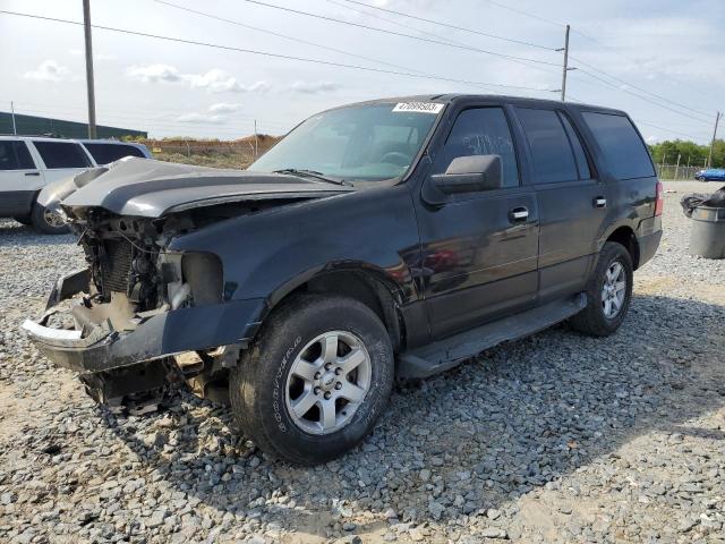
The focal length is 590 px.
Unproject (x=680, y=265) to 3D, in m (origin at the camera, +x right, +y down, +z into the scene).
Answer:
(4.81, -0.09, 8.91)

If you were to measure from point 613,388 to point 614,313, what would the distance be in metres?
1.33

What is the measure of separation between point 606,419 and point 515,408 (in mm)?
547

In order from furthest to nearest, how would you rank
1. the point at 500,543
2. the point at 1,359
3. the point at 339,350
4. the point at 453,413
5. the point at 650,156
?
the point at 650,156 > the point at 1,359 > the point at 453,413 > the point at 339,350 > the point at 500,543

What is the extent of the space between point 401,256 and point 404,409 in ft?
3.49

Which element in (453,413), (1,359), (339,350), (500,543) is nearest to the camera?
(500,543)

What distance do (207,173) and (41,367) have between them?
2.33m

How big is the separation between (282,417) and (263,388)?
19 centimetres

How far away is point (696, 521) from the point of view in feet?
8.73

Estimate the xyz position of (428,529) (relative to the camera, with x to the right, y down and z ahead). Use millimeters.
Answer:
(293, 1140, 2605)

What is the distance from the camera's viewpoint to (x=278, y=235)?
2814 millimetres

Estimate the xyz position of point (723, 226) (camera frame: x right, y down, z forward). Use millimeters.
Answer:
(5696, -724, 9297)

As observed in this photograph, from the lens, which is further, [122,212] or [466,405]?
[466,405]

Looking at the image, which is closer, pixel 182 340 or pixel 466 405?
pixel 182 340

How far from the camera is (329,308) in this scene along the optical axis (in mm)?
2959

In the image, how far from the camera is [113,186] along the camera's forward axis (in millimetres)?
2908

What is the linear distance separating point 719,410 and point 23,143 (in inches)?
497

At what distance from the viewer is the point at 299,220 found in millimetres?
2898

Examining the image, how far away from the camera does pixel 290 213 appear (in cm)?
290

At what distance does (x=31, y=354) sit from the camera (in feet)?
15.2

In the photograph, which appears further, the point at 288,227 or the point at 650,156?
the point at 650,156

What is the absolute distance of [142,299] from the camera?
2902 mm

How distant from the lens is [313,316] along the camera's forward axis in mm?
2893
